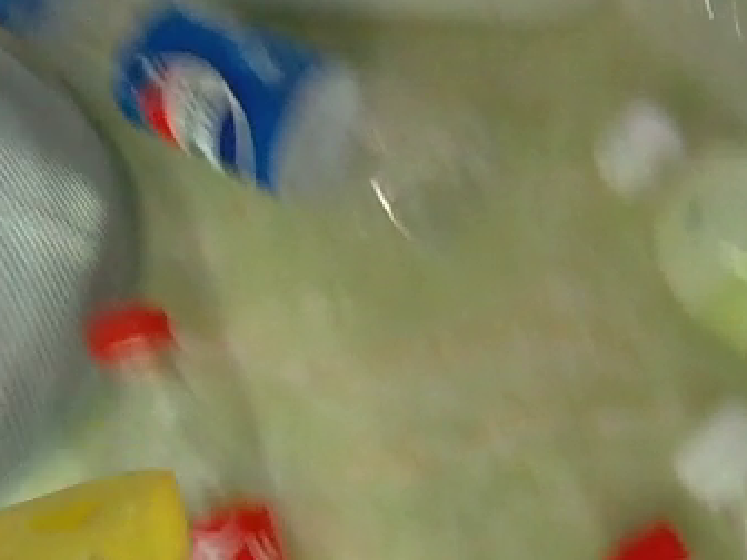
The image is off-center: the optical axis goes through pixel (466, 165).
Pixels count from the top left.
<question>Assuming camera axes x right, y up, z backward, what's the position vector of the blue-capped bottle with respect to the gripper fingertips, in inches?</question>
<answer>[-3.2, 2.4, -8.8]</answer>
